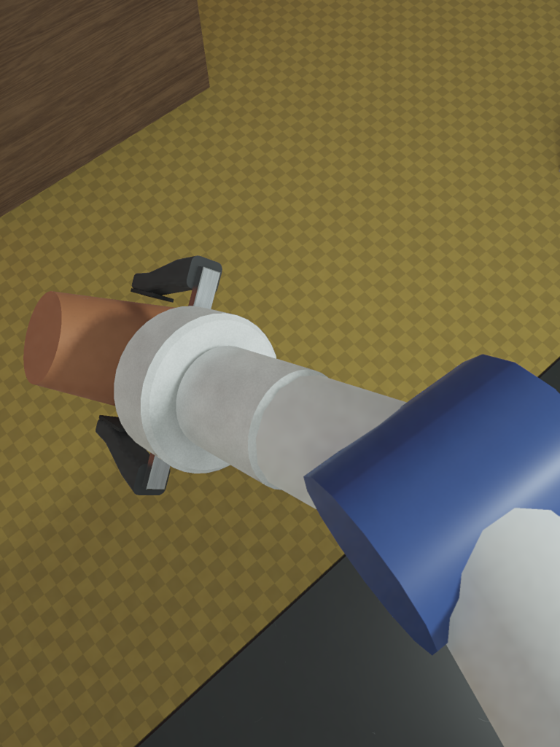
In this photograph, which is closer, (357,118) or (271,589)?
(271,589)

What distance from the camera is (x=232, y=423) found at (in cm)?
22.5

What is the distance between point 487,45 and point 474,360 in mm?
2332

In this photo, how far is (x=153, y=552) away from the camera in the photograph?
1442mm

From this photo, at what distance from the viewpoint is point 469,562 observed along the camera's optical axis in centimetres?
14.7

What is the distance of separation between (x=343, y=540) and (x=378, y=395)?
0.052m

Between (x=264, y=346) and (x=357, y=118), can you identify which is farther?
(x=357, y=118)

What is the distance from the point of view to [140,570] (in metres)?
1.428

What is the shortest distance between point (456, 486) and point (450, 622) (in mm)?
36

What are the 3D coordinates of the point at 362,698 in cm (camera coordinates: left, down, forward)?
(-7.5, 29.3, 50.7)

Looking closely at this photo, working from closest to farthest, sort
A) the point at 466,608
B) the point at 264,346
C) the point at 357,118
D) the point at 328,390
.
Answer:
the point at 466,608 → the point at 328,390 → the point at 264,346 → the point at 357,118

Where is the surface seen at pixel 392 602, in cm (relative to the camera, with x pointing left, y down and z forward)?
(-3.4, 7.0, 17.1)

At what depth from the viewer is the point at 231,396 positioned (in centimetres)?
23.0

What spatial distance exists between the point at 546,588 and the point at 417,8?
2.495 meters

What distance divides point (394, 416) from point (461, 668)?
0.233ft

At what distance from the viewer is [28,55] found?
1.478 metres

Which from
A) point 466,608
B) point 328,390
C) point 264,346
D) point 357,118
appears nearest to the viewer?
point 466,608

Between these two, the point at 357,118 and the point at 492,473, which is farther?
the point at 357,118

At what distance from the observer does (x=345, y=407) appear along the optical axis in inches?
7.71

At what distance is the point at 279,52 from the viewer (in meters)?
2.052

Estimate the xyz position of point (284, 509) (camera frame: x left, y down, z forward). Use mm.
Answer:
(-12, 357, 1479)

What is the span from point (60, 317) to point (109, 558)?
1271mm

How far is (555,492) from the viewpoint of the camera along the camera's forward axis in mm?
154
